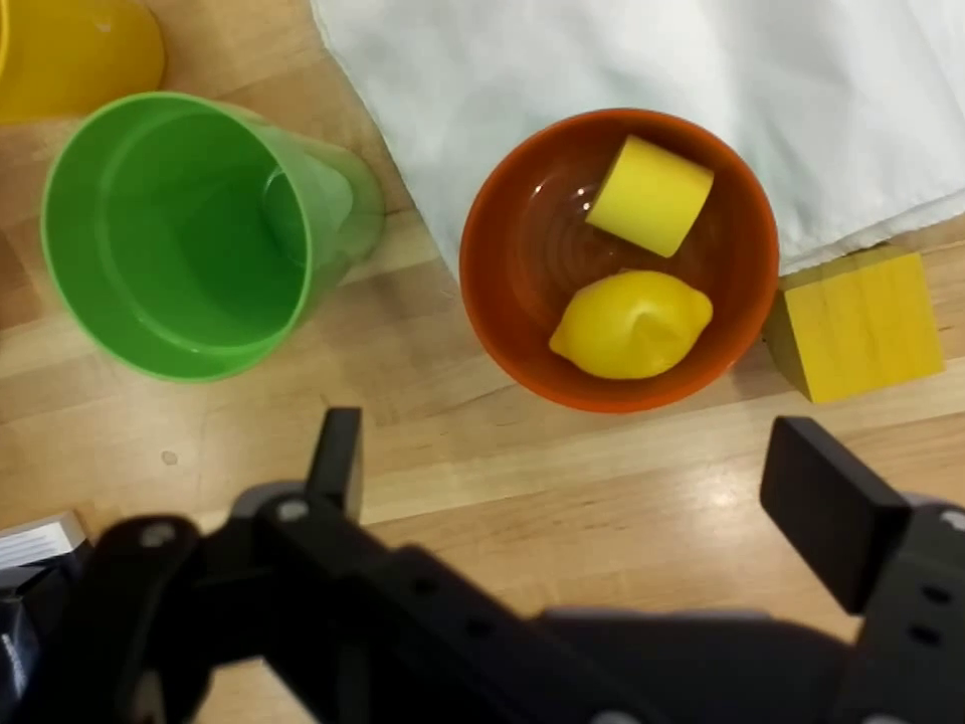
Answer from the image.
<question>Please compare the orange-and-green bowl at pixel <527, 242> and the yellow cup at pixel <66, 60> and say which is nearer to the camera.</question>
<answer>The yellow cup is in front.</answer>
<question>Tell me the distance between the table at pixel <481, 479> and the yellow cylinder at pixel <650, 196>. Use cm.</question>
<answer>~17.8 centimetres</answer>
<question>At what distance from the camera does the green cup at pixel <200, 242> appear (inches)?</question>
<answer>The green cup at pixel <200, 242> sits about 12.0 inches away.</answer>
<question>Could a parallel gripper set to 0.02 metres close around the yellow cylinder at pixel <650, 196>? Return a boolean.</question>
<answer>false</answer>
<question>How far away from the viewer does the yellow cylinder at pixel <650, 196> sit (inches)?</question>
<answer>10.8 inches or so.</answer>
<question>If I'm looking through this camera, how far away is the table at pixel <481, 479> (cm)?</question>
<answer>I'd estimate 39.0 centimetres.</answer>
